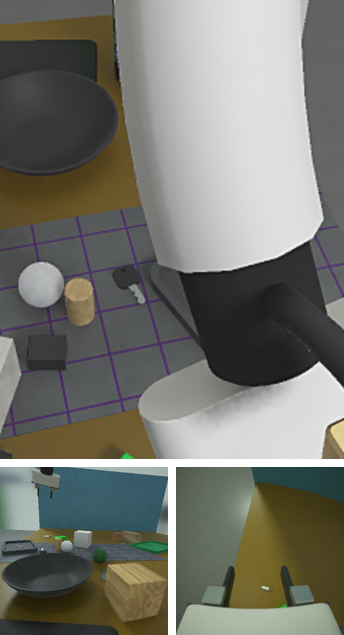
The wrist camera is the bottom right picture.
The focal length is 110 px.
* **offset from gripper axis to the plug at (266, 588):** right 25 mm, down 162 mm
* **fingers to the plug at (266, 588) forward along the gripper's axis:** 122 mm
